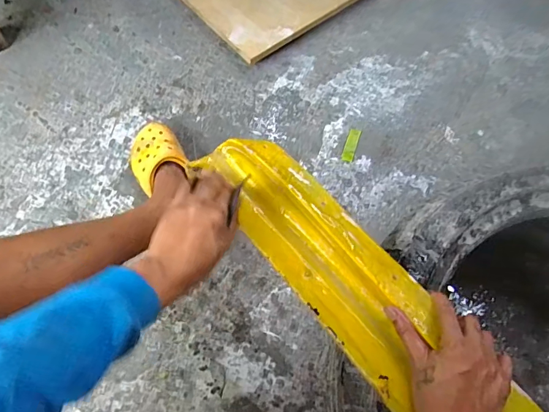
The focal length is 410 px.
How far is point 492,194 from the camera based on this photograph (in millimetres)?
573

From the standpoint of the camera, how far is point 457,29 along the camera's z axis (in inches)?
42.33

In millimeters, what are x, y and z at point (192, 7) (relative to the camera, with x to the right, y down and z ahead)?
(-209, -504, 1037)

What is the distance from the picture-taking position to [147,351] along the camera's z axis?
69.8 centimetres

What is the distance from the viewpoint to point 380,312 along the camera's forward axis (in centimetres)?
47.5

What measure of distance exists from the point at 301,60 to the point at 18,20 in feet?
2.353

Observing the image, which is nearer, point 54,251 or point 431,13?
point 54,251

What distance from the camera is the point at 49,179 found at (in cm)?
84.3

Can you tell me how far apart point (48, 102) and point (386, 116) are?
76.6 centimetres

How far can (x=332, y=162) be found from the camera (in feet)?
2.875

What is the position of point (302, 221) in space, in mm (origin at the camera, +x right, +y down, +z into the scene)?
(36, 20, 521)

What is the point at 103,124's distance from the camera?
90.2 cm

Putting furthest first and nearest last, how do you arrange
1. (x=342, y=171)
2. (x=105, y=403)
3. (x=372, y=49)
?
(x=372, y=49), (x=342, y=171), (x=105, y=403)

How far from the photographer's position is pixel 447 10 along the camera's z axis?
43.01 inches

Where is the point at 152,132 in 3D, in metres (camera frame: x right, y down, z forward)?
(-0.244, -0.147, 0.821)

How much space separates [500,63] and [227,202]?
907mm

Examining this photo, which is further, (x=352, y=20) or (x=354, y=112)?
(x=352, y=20)

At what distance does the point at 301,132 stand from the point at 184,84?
0.303 m

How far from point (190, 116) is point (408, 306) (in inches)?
25.55

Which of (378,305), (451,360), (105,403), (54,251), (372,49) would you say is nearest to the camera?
(451,360)

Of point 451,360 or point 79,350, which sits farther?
point 451,360

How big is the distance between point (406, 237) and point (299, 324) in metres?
0.280

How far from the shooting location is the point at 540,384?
702 millimetres
